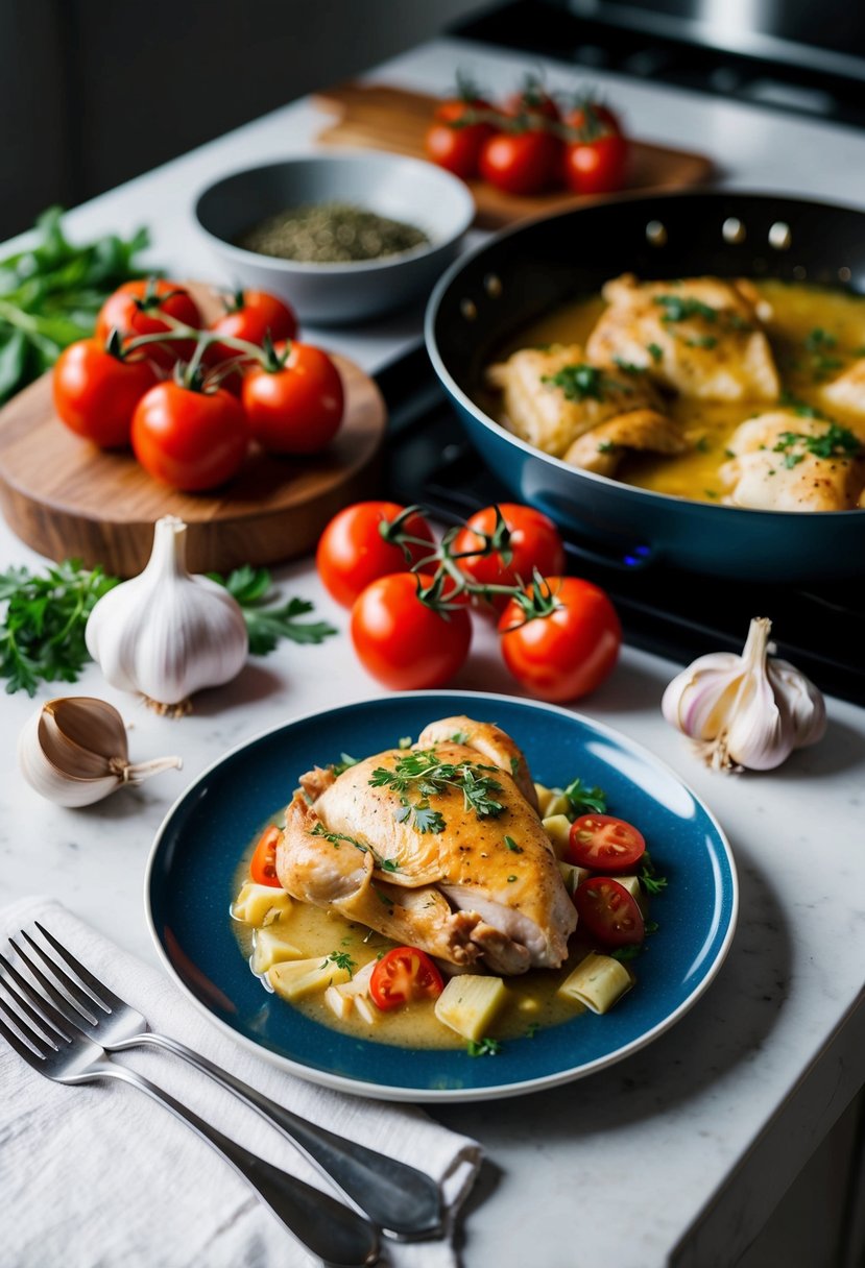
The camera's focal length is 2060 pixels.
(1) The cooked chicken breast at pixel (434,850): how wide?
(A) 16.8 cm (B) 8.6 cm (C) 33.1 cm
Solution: (B) 8.6 cm
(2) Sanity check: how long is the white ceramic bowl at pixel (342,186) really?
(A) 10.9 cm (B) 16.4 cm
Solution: (B) 16.4 cm
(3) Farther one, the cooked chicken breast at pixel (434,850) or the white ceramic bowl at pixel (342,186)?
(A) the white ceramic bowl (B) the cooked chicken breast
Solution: (A) the white ceramic bowl
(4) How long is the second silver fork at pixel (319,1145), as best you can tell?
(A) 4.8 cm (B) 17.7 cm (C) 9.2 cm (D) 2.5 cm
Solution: (B) 17.7 cm
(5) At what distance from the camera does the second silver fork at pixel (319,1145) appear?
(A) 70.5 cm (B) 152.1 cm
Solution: (A) 70.5 cm
